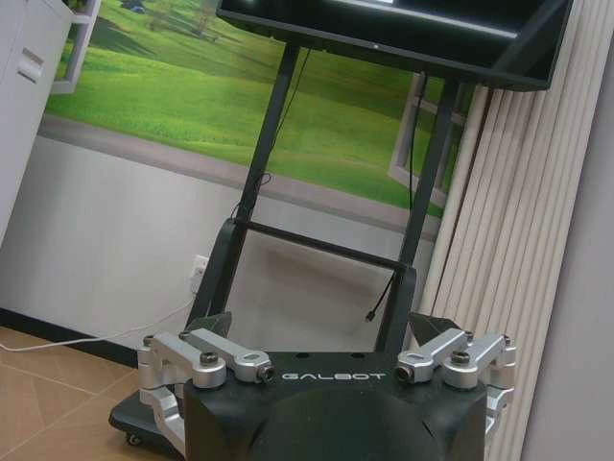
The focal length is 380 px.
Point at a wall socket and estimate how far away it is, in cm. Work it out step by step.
Location: (199, 259)
Endpoints: (191, 290), (203, 255)
Size in pixels = sqrt((203 - 191)^2 + (290 - 255)^2) = 37 px
Actual size: about 12.3 cm
Distance from the camera = focal length * actual size / size in pixels = 380 * 12.3 / 37 = 126.3 cm
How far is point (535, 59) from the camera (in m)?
1.015
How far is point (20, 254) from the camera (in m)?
1.342
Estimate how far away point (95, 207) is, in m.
1.334
